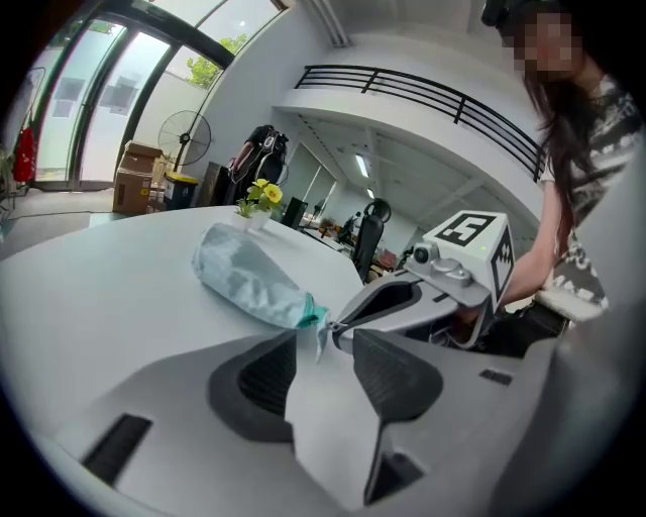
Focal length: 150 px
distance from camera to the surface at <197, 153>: 1704 millimetres
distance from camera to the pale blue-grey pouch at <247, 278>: 186 millimetres
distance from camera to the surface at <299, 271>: 366 millimetres
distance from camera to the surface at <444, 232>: 142 millimetres
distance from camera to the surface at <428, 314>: 102 millimetres
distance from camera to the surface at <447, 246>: 124 millimetres
